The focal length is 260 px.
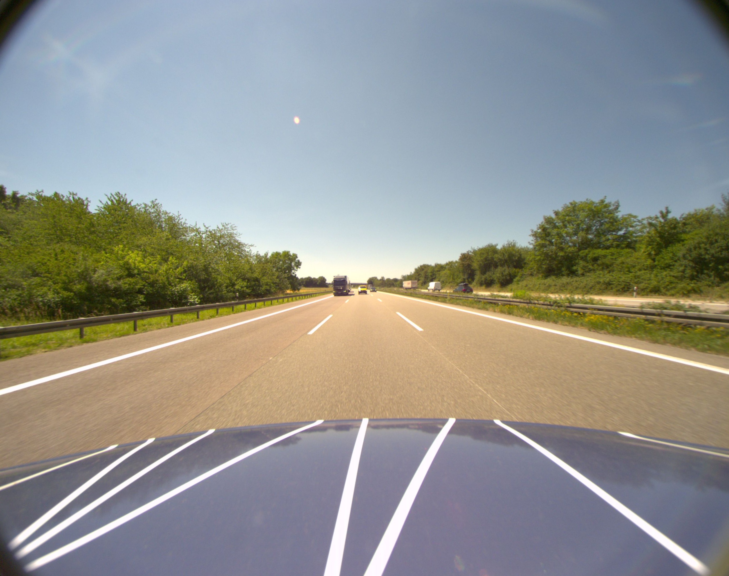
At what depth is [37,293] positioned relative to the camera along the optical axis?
12.0 meters

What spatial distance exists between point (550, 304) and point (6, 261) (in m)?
27.3

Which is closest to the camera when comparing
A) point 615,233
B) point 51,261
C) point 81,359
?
point 81,359

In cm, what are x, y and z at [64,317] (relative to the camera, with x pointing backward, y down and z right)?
(-1181, 121, -1391)

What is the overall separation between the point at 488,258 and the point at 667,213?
37.5m

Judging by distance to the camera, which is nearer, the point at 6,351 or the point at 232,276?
the point at 6,351

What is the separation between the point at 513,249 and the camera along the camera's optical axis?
184 ft

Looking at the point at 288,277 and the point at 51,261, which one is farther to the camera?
the point at 288,277

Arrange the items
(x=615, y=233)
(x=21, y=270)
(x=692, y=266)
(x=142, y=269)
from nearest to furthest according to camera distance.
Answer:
(x=21, y=270), (x=142, y=269), (x=692, y=266), (x=615, y=233)

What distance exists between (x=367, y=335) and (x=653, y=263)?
37431mm

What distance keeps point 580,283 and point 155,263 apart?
47937mm

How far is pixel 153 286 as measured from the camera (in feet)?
55.7

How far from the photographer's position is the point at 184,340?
28.7 feet

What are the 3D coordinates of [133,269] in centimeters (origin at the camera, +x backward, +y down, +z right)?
(-1611, -133, -1464)

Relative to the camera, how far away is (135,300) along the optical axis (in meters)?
14.7

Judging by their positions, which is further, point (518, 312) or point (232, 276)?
point (232, 276)

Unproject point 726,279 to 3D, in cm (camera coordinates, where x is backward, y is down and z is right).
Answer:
(-2209, -95, 3107)

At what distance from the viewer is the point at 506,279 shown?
54.8 meters

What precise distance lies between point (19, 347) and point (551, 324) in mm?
18560

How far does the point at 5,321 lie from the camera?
978cm

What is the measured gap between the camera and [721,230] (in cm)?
2267

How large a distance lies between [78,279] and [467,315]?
20337 millimetres

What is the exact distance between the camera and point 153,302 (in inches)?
659
